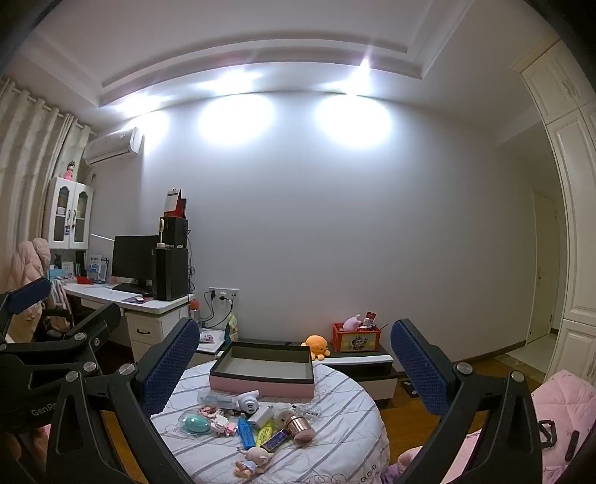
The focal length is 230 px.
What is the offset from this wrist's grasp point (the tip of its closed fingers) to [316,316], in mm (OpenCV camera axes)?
(174, 436, 1586)

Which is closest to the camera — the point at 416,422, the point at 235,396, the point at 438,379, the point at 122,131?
the point at 438,379

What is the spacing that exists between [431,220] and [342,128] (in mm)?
1101

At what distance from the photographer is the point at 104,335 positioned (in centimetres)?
9.8

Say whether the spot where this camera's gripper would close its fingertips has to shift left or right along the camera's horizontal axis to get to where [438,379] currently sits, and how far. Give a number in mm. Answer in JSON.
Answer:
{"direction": "right", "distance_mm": 57}

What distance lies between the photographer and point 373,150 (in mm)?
1721

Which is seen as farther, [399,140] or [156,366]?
[399,140]

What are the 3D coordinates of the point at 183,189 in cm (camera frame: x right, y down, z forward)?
(-93.5, -55.8, 173.9)

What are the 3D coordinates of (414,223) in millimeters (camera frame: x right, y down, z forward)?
(1011, -265, 1713)

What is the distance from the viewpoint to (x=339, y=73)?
1.456 metres

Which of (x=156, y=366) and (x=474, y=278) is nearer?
(x=156, y=366)

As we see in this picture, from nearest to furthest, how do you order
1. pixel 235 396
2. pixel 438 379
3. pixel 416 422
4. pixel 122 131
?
1. pixel 438 379
2. pixel 235 396
3. pixel 416 422
4. pixel 122 131

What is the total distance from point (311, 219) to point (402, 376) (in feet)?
5.254

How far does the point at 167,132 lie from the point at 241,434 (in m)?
2.377

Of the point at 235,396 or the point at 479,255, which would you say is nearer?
the point at 235,396

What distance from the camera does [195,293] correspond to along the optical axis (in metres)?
1.726

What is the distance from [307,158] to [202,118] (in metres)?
1.082

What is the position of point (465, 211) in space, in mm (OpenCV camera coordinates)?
(1626, -410, 1702)

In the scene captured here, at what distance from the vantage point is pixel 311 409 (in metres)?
0.466

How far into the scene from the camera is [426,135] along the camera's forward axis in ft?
5.621

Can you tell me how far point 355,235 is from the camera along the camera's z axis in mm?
1717

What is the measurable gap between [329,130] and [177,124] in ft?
4.702

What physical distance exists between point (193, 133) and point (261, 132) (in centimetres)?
64.9

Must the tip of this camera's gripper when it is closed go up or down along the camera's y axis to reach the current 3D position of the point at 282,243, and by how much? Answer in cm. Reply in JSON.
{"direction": "up", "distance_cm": 12.1}

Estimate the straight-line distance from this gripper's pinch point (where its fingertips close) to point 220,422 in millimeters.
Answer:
411

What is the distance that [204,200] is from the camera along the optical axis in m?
1.733

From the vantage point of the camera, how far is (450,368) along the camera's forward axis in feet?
0.226
